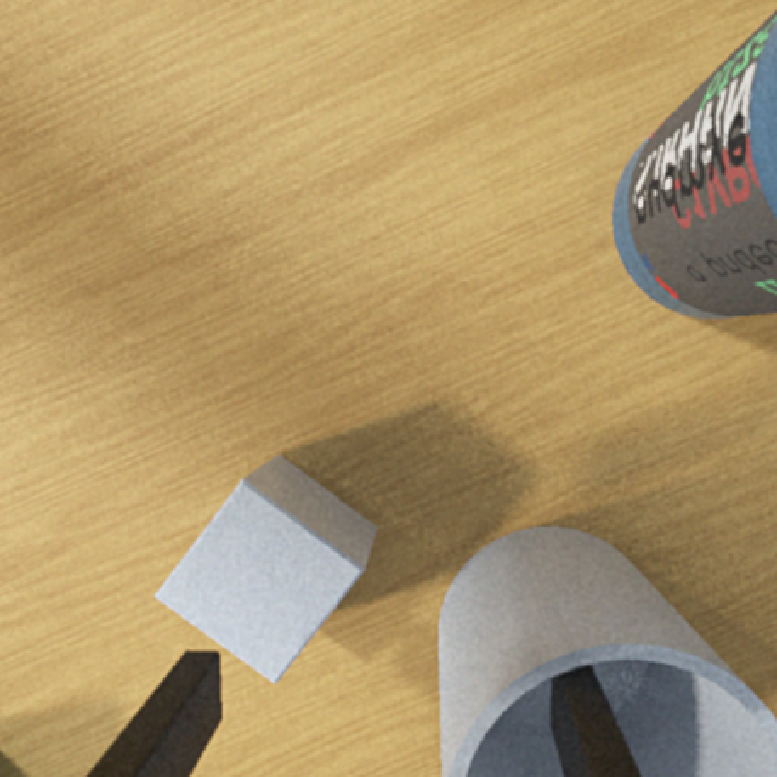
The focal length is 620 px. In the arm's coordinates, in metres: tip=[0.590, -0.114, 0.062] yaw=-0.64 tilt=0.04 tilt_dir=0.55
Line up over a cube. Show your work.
Cube: at (271, 567)
Where the gripper would land: (402, 567)
Error right in the image ≈ -0.030 m
Error up in the image ≈ 0.013 m
Image right, in the arm's axes = (cos(yaw), sin(yaw)) = (cos(-0.64), sin(-0.64)) = (0.802, -0.597)
Image up, in the arm's axes = (-sin(yaw), cos(yaw)) = (0.597, 0.802)
Move = error right × image right + error up × image up = -0.030 × (0.802, -0.597) + 0.013 × (0.597, 0.802) = (-0.016, 0.028) m
Target = tip + move = (0.590, -0.114) + (-0.016, 0.028) = (0.574, -0.086) m
Length of the move = √((-0.016)² + 0.028²) = 0.032 m
Lined up before moving (within 0.02 m)? 0.032 ≥ 0.02, so no
